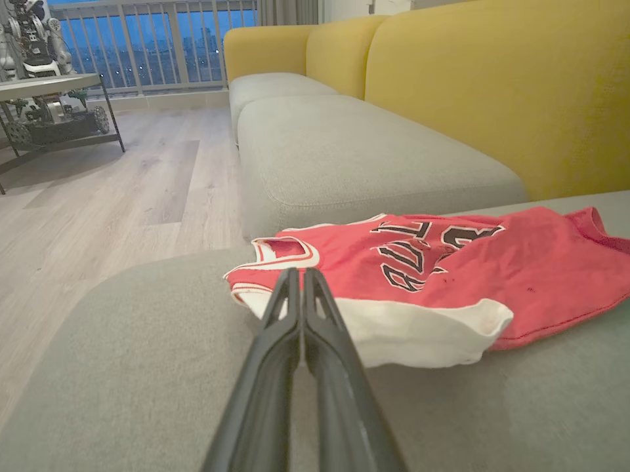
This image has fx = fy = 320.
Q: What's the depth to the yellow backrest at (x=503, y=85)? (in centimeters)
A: 75.4 centimeters
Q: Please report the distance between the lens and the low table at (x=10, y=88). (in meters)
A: 1.241 meters
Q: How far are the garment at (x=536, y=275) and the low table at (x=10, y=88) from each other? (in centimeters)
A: 190.4 centimeters
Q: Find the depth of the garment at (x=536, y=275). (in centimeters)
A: 30.1 centimeters
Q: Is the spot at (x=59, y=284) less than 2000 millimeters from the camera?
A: yes
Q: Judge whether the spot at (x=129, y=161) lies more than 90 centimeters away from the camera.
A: yes
